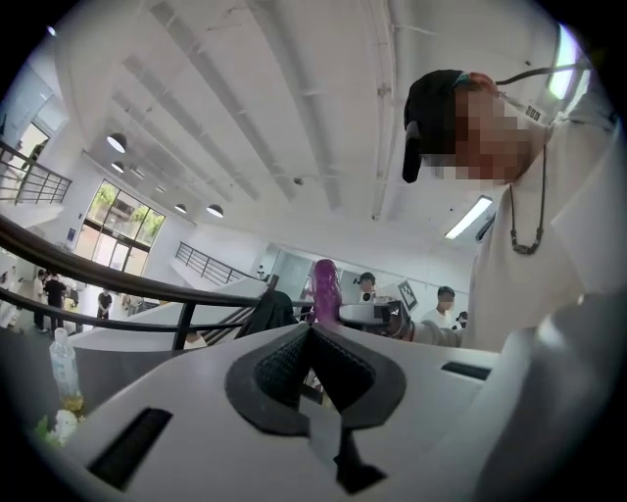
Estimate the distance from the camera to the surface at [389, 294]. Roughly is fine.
roughly 29 centimeters
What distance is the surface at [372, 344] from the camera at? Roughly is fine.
roughly 7 centimeters
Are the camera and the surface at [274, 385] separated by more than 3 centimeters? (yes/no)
yes
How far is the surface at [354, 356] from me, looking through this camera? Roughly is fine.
roughly 7 centimeters
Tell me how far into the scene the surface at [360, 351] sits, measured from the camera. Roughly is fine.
roughly 7 centimeters
